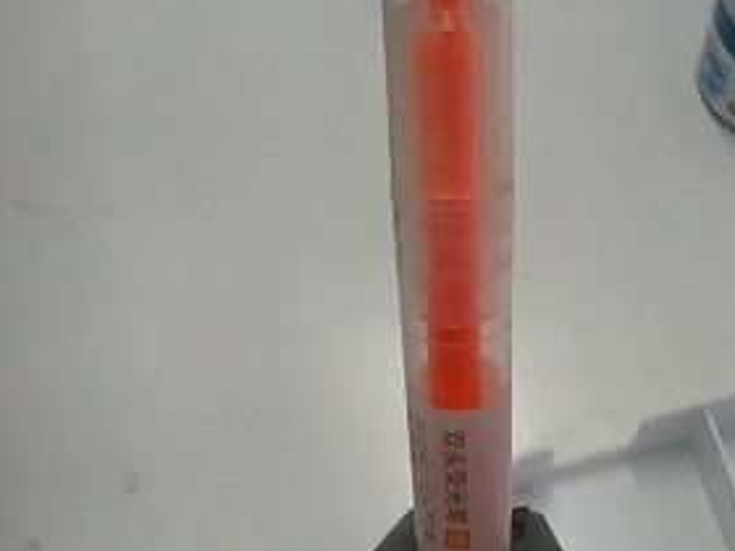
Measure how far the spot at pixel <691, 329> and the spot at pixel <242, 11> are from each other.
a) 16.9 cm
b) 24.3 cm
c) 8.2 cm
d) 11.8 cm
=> b
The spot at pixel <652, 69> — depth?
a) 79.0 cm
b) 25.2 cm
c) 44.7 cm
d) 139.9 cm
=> c
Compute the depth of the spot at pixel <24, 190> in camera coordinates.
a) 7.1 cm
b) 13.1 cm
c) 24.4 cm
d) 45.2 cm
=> d
